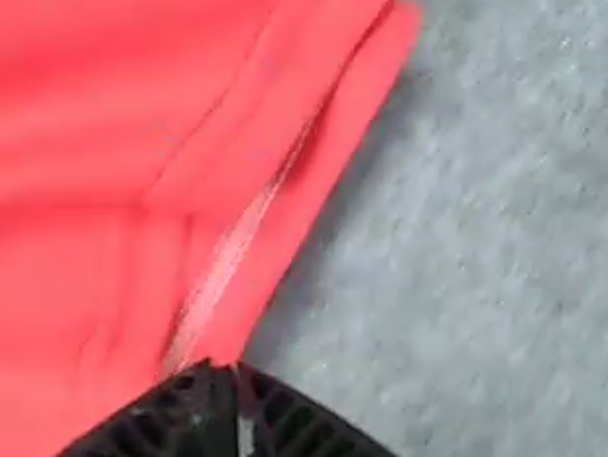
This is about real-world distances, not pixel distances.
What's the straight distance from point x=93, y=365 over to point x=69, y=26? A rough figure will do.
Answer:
Close to 8 centimetres.
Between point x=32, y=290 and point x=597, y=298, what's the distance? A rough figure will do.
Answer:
Just about 14 centimetres.
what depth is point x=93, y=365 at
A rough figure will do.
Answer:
Estimated at 21 centimetres.
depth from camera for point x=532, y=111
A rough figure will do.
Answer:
It's roughly 21 centimetres from the lens.
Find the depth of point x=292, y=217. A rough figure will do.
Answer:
It's roughly 20 centimetres from the lens.
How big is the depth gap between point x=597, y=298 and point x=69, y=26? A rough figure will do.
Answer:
Depth difference is 4 centimetres.
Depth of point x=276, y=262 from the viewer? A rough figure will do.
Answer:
It's roughly 20 centimetres from the lens.
